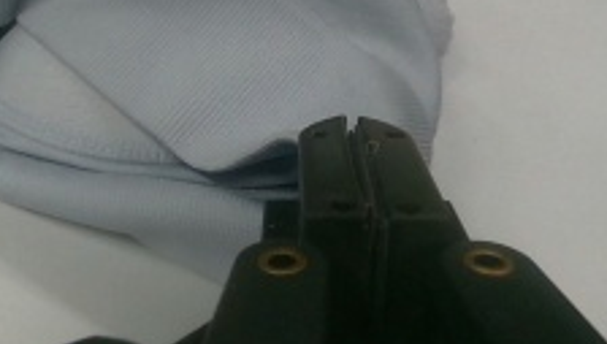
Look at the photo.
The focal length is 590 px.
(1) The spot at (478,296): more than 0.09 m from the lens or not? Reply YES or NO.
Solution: NO
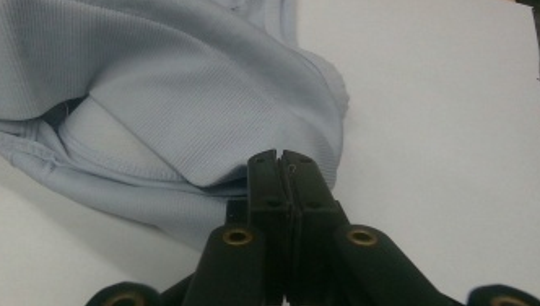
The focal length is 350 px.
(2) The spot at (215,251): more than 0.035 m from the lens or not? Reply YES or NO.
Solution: YES
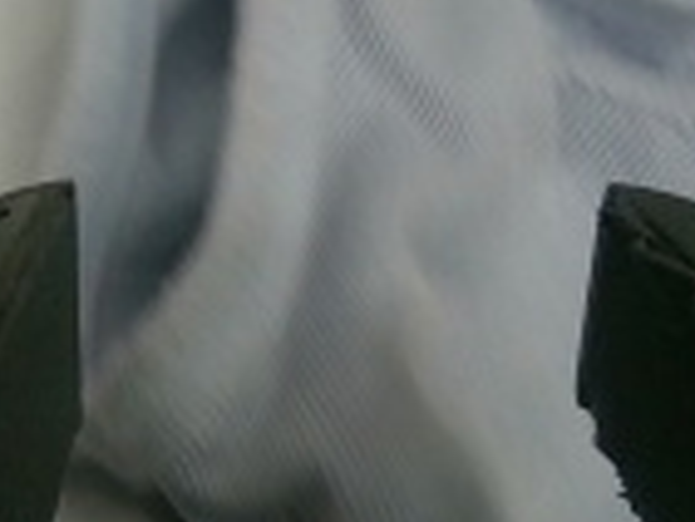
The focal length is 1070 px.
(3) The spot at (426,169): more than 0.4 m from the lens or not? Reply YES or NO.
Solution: NO
